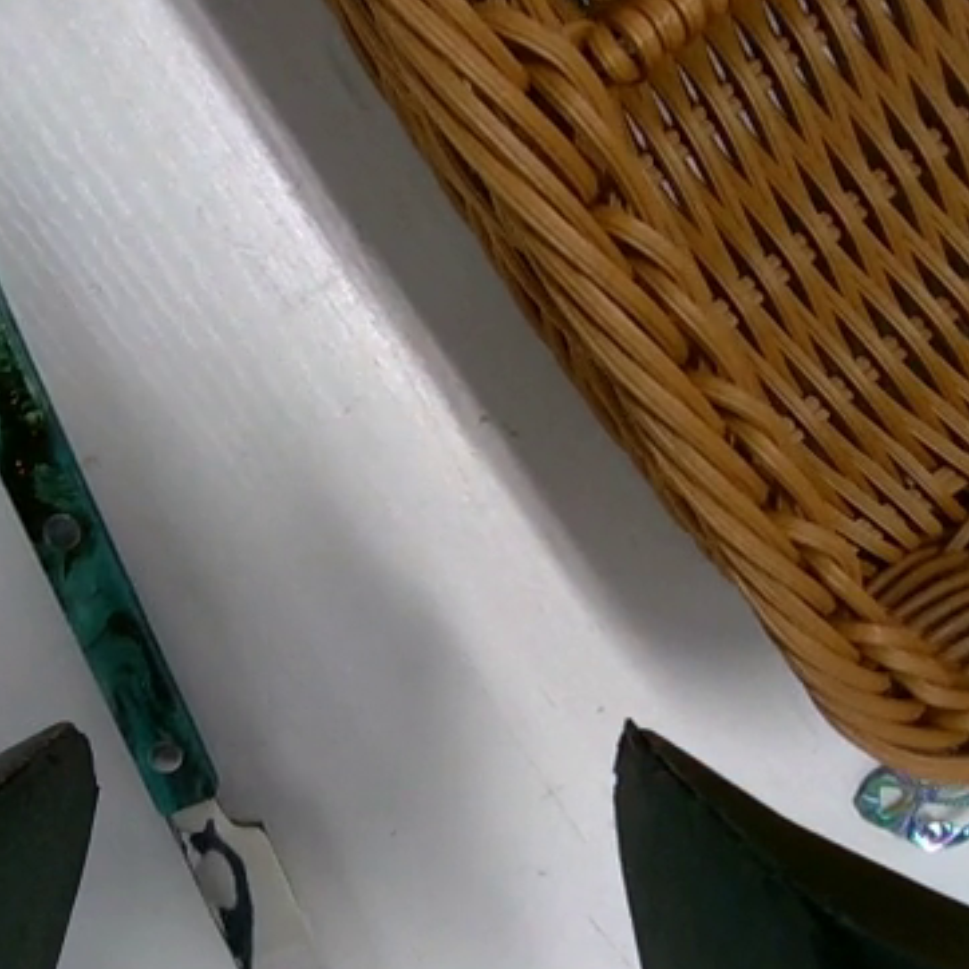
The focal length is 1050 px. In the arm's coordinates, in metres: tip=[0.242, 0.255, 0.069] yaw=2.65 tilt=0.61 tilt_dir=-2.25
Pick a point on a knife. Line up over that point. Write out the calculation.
Knife: at (239, 873)
Spot straight below the gripper: (327, 637)
Gap right in the image: about -0.019 m
Gap up in the image: about -0.050 m
Image right, in the arm's axes = (cos(yaw), sin(yaw)) = (cos(2.65), sin(2.65)) = (-0.882, 0.472)
Image up, in the arm's axes = (-sin(yaw), cos(yaw)) = (-0.472, -0.882)
Move = gap right * image right + gap up * image up = -0.019 * (-0.882, 0.472) + (-0.050) * (-0.472, -0.882) = (0.040, 0.035) m
Target = tip + move = (0.242, 0.255) + (0.040, 0.035) = (0.282, 0.290) m
Length of the move = sqrt(0.040^2 + 0.035^2) = 0.053 m
Lined up already (within 0.02 m)? 0.053 >= 0.02, so no
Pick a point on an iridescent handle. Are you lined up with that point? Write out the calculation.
Iridescent handle: at (935, 817)
Spot straight below the gripper: (327, 637)
Gap right in the image: about 0.136 m
Gap up in the image: about -0.046 m
Image right, in the arm's axes = (cos(yaw), sin(yaw)) = (cos(2.65), sin(2.65)) = (-0.882, 0.472)
Image up, in the arm's axes = (-sin(yaw), cos(yaw)) = (-0.472, -0.882)
Move = gap right * image right + gap up * image up = 0.136 * (-0.882, 0.472) + (-0.046) * (-0.472, -0.882) = (-0.098, 0.105) m
Target = tip + move = (0.242, 0.255) + (-0.098, 0.105) = (0.144, 0.360) m
Length of the move = sqrt((-0.098)^2 + 0.105^2) = 0.144 m
Lined up (within 0.02 m)? 0.144 >= 0.02, so no
